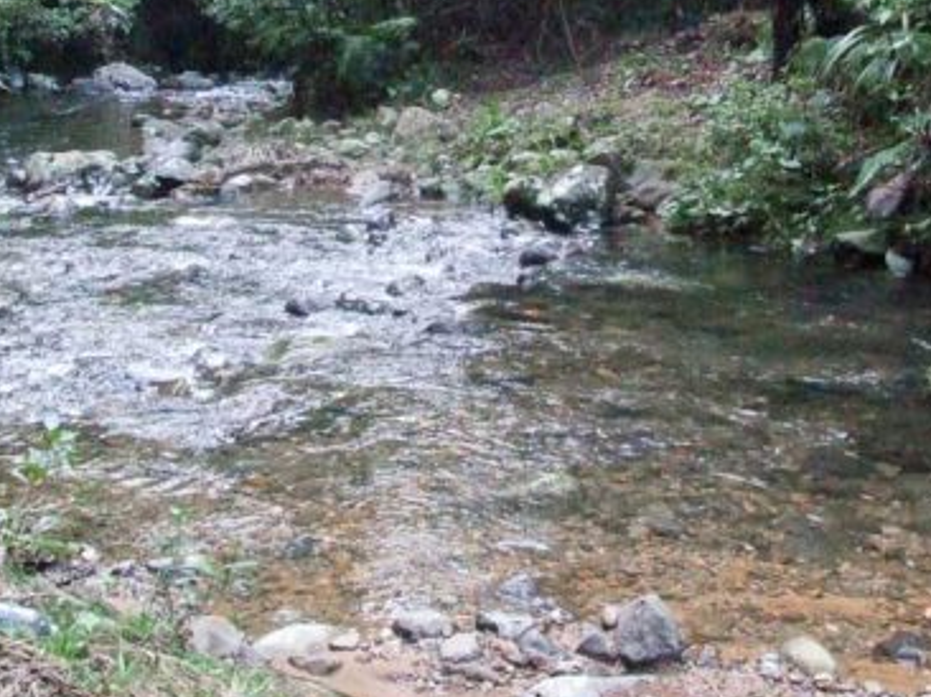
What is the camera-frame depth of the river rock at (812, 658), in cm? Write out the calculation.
Opposite edges: (780, 646), (837, 674)
Physical size across the view ≈ 15.6 cm
Apparent size = √((837 − 780)² + (674 − 646)²) = 64 px
Focal length ≈ 1270 px
Depth = focal length × physical size ÷ apparent size = 1270 × 15.6 ÷ 64 = 309.6 cm
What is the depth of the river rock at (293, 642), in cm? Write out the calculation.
Opposite edges: (252, 645), (333, 639)
Physical size across the view ≈ 20.0 cm
Apparent size = √((333 − 252)² + (645 − 639)²) = 81 px
Depth = focal length × physical size ÷ apparent size = 1270 × 20.0 ÷ 81 = 313.6 cm
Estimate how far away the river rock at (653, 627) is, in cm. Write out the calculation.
Opposite edges: (611, 636), (685, 636)
Physical size across the view ≈ 18.3 cm
Apparent size = 685 − 611 = 74 px
Depth = focal length × physical size ÷ apparent size = 1270 × 18.3 ÷ 74 = 314.1 cm
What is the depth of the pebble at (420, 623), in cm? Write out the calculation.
Opposite edges: (390, 623), (451, 623)
Physical size across the view ≈ 15.7 cm
Apparent size = 451 − 390 = 61 px
Depth = focal length × physical size ÷ apparent size = 1270 × 15.7 ÷ 61 = 326.9 cm
